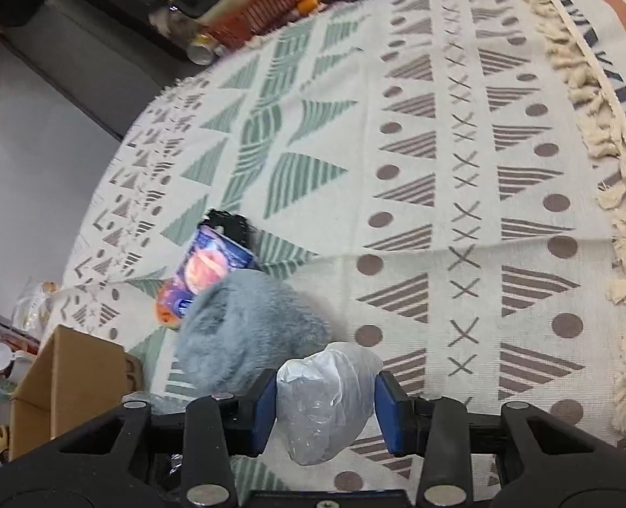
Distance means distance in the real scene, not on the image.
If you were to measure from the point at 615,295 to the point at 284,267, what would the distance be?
21.3 cm

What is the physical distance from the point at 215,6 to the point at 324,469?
0.603m

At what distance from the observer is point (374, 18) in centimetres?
40.1

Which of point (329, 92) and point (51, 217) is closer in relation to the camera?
point (329, 92)

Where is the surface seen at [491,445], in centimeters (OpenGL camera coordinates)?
(4.3, -4.6, -8.3)

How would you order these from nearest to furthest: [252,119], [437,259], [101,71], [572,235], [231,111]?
[572,235] → [437,259] → [252,119] → [231,111] → [101,71]

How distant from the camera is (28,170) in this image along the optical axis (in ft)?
3.995

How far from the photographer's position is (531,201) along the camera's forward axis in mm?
220

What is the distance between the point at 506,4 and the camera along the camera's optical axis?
315mm

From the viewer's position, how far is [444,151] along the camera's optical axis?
0.276 metres

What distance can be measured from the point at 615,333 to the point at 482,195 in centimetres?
12.2

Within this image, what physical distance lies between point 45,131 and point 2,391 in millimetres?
1124

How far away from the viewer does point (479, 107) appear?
0.279 meters

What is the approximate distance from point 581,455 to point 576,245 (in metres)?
0.168

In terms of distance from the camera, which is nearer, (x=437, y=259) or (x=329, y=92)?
(x=437, y=259)

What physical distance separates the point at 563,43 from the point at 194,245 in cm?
34.8

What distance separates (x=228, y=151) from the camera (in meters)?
0.436

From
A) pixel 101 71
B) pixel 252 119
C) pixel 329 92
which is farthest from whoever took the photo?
pixel 101 71

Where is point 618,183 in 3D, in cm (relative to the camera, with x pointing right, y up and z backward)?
(18.1, 4.6, -18.9)

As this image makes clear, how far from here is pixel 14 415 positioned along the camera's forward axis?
31.8cm

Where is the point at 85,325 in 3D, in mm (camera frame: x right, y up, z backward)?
(-288, -86, -449)

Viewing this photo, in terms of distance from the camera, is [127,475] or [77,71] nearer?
[127,475]

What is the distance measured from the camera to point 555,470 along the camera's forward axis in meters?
0.053
